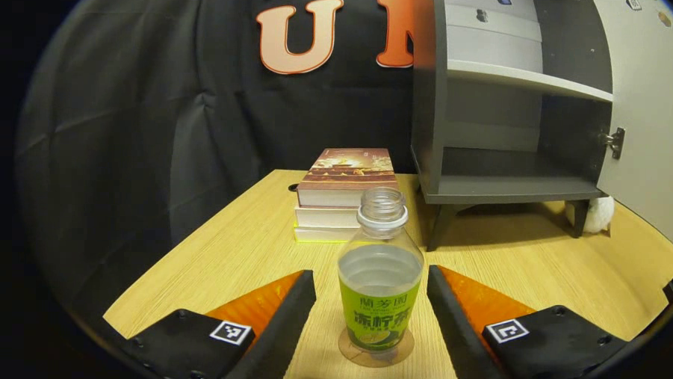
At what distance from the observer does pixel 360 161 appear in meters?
0.493

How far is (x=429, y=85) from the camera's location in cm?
30.4

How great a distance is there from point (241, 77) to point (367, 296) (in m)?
0.931

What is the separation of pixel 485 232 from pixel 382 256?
376 millimetres

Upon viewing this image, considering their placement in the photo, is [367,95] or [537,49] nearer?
[537,49]

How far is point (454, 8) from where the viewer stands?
37.8cm

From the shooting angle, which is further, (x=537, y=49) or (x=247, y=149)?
(x=247, y=149)

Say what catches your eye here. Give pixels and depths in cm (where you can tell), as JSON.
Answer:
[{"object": "bottle", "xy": [379, 293], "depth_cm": 14.2}, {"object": "cabinet", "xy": [490, 117], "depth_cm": 47.0}, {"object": "coaster", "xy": [376, 358]}]

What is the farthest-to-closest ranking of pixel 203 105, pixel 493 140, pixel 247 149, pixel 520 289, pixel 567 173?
1. pixel 247 149
2. pixel 203 105
3. pixel 493 140
4. pixel 567 173
5. pixel 520 289

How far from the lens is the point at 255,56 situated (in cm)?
72.3

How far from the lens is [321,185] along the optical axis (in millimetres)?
395

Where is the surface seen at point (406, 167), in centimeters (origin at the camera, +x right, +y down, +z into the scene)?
(23.5, -8.1, 77.1)

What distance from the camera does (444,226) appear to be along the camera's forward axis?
0.368 m

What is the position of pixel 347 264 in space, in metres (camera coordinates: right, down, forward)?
(0.006, 0.057, 0.154)

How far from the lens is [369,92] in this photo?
68.3cm

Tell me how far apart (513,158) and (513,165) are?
58mm

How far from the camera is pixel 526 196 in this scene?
277 millimetres

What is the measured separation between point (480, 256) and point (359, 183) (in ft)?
0.853
